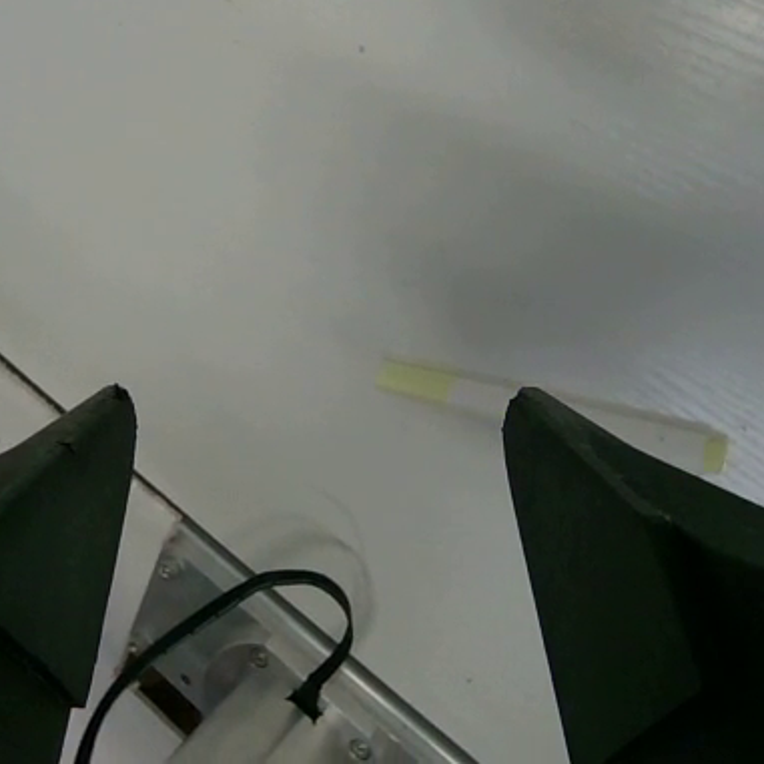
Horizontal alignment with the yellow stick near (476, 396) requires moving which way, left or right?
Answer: right
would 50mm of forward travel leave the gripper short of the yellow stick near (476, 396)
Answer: yes
